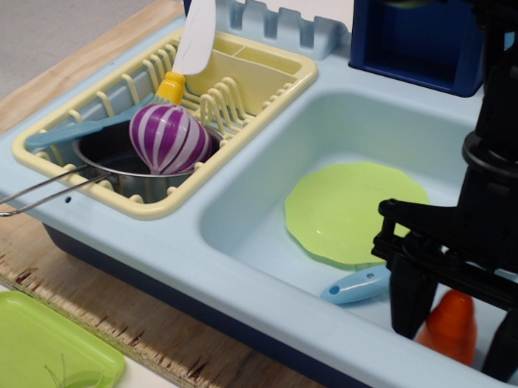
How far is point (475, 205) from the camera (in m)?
0.24
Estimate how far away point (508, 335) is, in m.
0.26
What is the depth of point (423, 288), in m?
0.28
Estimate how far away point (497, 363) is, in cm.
26.8
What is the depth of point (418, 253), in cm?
27.2
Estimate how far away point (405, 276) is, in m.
0.28
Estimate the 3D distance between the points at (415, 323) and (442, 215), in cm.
6.0
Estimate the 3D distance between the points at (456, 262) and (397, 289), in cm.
3.0
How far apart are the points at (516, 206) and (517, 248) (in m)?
0.02
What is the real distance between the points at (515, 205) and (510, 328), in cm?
5.7
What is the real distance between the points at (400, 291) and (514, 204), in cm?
7.2
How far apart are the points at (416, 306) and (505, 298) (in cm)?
4.3
